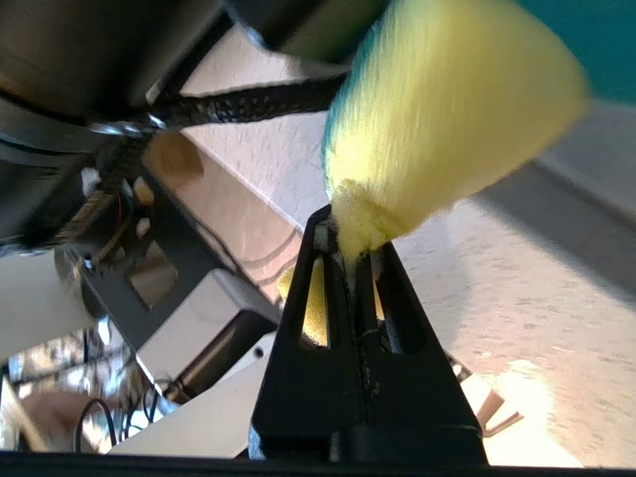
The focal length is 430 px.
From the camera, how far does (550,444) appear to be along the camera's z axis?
0.935ft

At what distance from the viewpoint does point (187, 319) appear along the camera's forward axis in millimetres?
447

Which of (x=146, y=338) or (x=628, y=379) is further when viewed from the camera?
(x=146, y=338)

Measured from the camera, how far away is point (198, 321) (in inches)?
17.38

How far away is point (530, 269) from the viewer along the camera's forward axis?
10.69 inches

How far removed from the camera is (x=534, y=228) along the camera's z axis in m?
0.268

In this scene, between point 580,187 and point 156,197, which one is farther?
point 156,197

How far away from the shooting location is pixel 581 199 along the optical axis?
10.12 inches

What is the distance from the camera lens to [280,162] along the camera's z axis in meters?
0.344

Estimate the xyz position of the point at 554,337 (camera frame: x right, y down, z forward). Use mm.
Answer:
(149, 62, 271)

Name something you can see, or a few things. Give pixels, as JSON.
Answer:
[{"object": "sponge", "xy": [447, 113]}]

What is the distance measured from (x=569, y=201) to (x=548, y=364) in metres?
0.104

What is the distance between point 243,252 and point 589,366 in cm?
31.8

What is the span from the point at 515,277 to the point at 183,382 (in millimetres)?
338

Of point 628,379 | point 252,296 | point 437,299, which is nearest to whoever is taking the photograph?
point 628,379

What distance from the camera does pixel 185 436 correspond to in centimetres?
25.0

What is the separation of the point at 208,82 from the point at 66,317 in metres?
1.836

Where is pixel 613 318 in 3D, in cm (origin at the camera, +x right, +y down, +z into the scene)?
(17.2, 4.7, 25.2)
